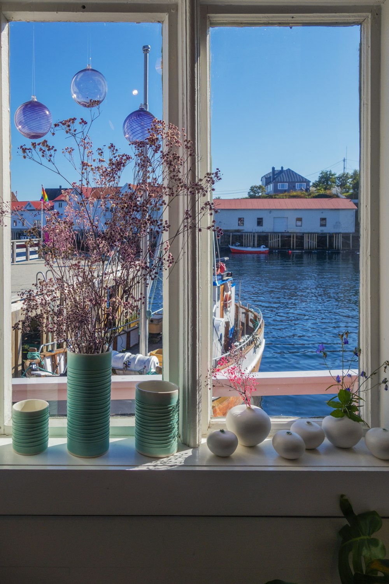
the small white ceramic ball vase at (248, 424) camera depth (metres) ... 1.397
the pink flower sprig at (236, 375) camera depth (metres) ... 1.499
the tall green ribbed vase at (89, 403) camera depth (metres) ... 1.348
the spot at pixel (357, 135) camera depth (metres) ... 1.519
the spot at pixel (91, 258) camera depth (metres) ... 1.332
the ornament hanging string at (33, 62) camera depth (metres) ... 1.486
